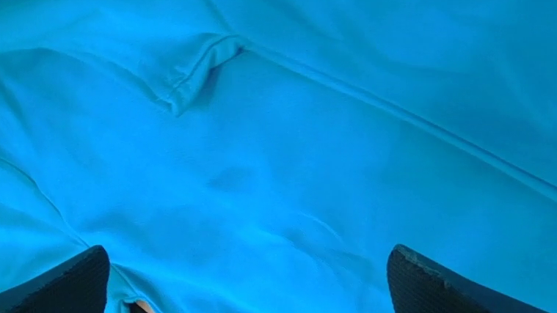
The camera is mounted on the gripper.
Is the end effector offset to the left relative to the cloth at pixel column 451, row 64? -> yes
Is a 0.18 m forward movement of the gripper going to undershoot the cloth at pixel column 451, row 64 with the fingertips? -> no
